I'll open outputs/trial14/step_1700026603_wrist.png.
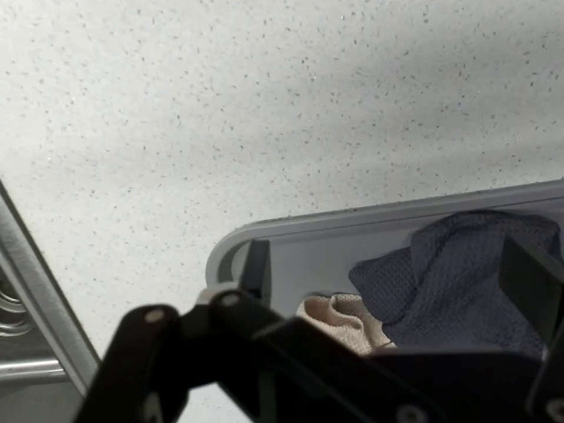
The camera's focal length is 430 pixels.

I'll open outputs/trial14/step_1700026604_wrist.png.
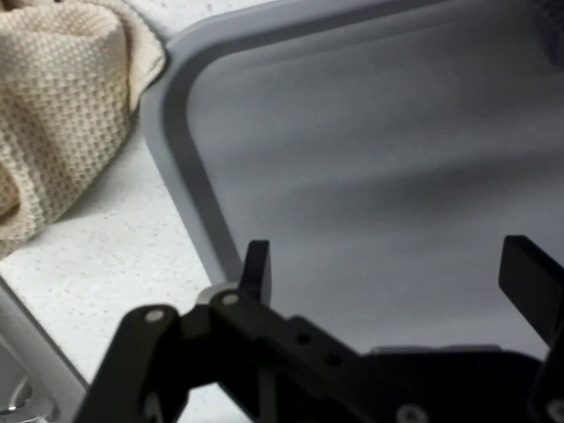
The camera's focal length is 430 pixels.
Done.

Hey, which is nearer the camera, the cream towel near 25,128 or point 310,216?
cream towel near 25,128

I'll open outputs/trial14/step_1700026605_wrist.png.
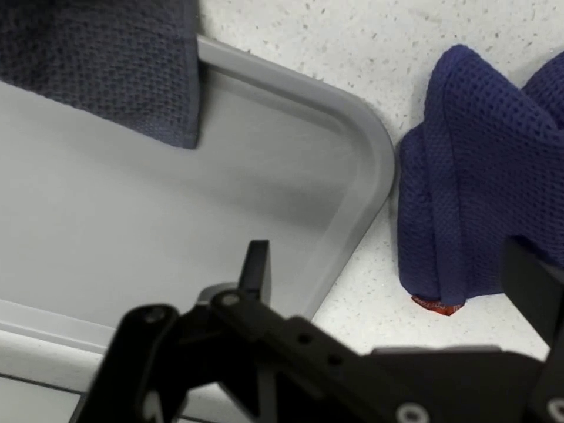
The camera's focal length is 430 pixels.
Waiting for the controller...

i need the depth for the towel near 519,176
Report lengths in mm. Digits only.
202

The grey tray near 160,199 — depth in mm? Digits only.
302

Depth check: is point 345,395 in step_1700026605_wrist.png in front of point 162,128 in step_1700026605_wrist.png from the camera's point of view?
yes

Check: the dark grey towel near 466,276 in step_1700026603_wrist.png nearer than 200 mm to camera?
no

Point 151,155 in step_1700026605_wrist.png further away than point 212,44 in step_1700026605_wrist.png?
yes

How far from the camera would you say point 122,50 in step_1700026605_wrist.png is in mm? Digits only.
223

